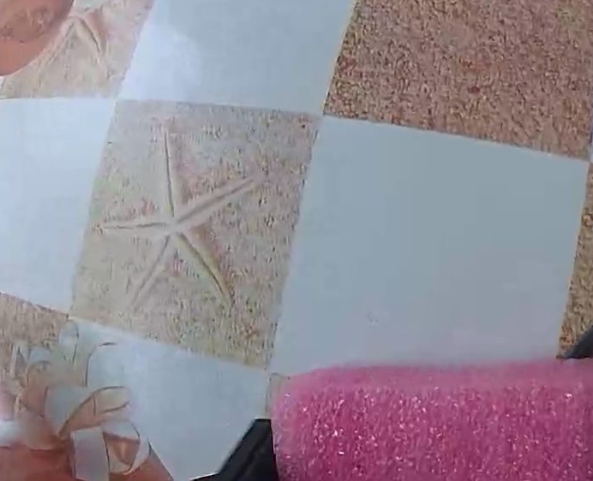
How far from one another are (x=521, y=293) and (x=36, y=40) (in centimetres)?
18.1

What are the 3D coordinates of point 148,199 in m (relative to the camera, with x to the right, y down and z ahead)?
(-0.041, -0.011, 0.140)

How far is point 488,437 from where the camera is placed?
8.6cm

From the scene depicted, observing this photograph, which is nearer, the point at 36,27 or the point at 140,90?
the point at 140,90

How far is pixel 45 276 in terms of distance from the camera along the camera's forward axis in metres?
0.15

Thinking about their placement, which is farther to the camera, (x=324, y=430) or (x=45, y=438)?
(x=45, y=438)

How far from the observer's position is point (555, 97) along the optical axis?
0.11m

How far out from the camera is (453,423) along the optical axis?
0.09 metres

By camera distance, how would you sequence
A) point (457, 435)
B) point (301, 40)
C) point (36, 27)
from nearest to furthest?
point (457, 435), point (301, 40), point (36, 27)

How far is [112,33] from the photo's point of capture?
0.509 ft

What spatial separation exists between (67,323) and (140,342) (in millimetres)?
28

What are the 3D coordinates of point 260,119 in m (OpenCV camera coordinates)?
(-0.010, -0.031, 0.133)

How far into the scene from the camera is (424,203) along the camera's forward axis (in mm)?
118

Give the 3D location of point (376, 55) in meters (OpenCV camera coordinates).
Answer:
(0.018, -0.047, 0.127)

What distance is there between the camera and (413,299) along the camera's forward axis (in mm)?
115

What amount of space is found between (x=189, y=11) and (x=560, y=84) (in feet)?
0.35

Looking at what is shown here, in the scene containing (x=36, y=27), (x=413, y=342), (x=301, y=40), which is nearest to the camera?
(x=413, y=342)

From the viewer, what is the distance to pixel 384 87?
12.5 centimetres

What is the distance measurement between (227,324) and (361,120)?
59 millimetres

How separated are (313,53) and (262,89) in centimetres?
1.6

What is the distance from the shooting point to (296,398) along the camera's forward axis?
0.329ft

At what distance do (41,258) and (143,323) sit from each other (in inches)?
1.76

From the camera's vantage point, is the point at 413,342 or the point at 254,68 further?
the point at 254,68
